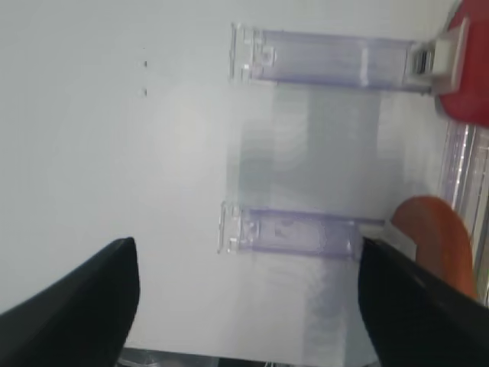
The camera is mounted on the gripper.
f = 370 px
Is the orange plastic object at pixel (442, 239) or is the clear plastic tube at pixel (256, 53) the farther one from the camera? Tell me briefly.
The clear plastic tube, by depth.

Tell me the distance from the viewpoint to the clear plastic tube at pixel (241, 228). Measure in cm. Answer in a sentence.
That's 29.5 cm.

